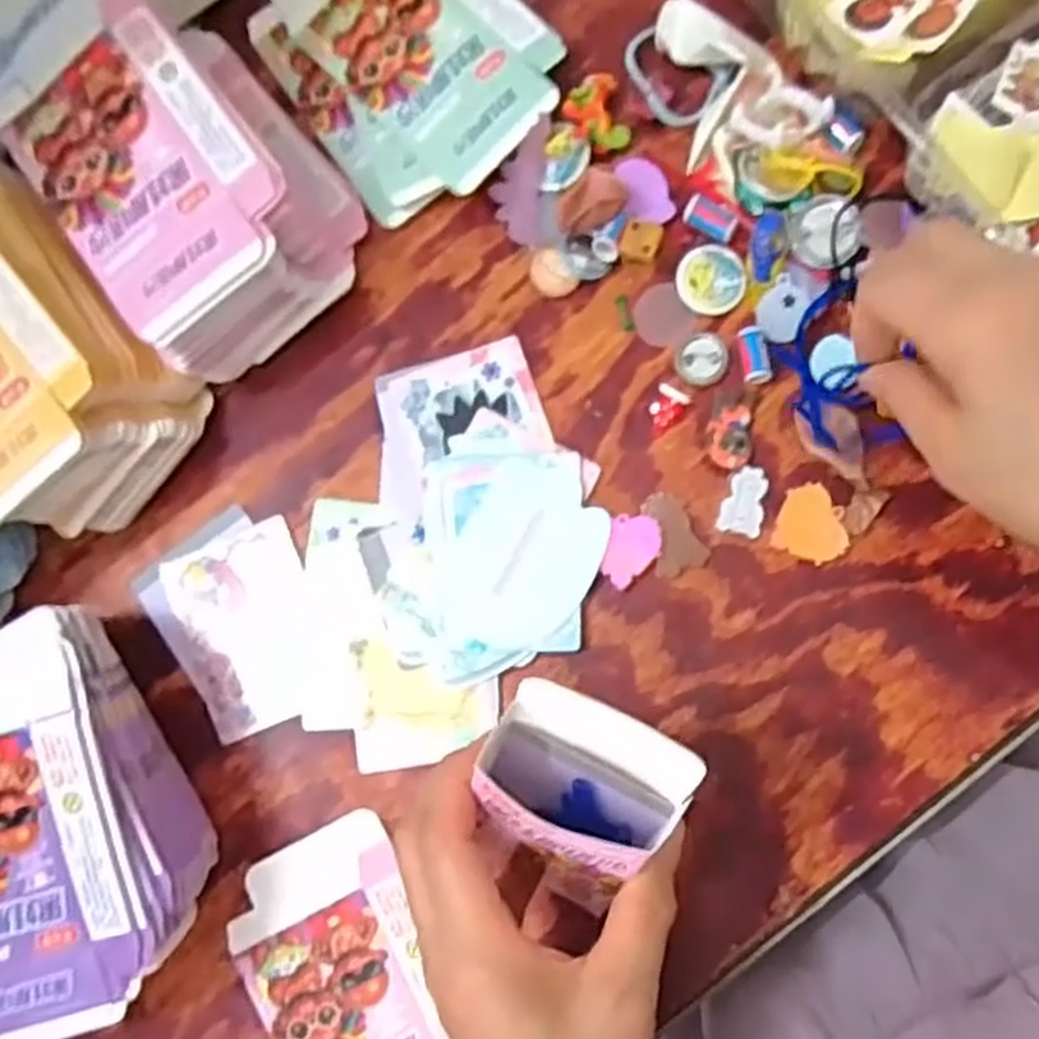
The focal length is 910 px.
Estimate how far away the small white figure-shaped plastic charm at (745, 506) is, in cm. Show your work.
Edges: (752, 465), (736, 537)
True size ~ 3.2 cm
Size in the image = sqrt((752 - 736)**2 + (537 - 465)**2) = 74 px
Depth = focal length * true size / size in the image = 910 * 3.2 / 74 = 39.4 cm
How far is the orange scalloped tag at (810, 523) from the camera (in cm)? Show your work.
Edges: (815, 482), (815, 565)
True size ~ 3.6 cm
Size in the image = 565 - 482 = 83 px
Depth = focal length * true size / size in the image = 910 * 3.6 / 83 = 39.5 cm
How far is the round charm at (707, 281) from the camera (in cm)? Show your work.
Edges: (712, 243), (712, 319)
True size ~ 3.3 cm
Size in the image = 319 - 243 = 76 px
Depth = focal length * true size / size in the image = 910 * 3.3 / 76 = 39.5 cm
